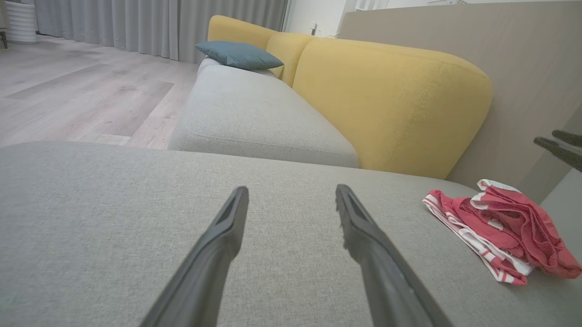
How far into the scene is the blue pillow @ (238, 54), counting from the camera? (Unit: centimeters) 151.8 cm
Measure how far the blue pillow @ (238, 54) and the beige panel @ (509, 68) are from each other. (Unit: centimeters) 144.2 cm
Looking at this photo, is the beige panel @ (509, 68) farther from the camera than pixel (145, 70)? (Y/N) N
What's the depth to the paler grey seat @ (255, 117)? (Unit: centimeters) 66.2 cm
How far off is pixel (177, 65) from the paler grey seat @ (255, 117)? (Unit: centimeters) 284.2 cm
Can you tell how far pixel (205, 25) is from the camera? (Unit: centimeters) 309.4 cm
